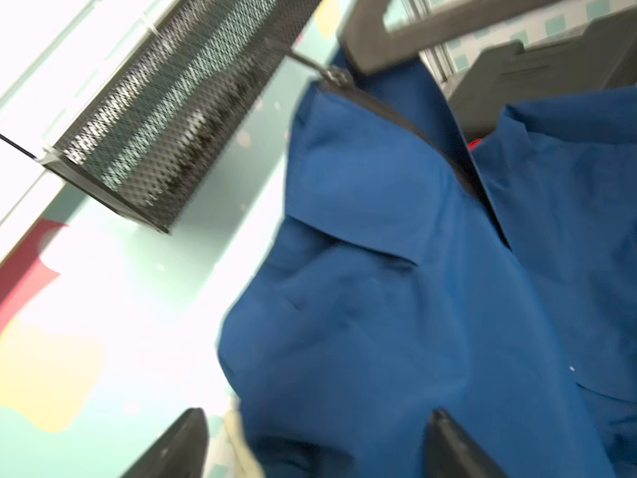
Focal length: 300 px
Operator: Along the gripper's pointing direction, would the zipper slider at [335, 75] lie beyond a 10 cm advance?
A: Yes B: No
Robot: B
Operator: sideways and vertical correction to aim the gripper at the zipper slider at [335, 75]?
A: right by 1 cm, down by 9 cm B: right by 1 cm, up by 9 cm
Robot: B
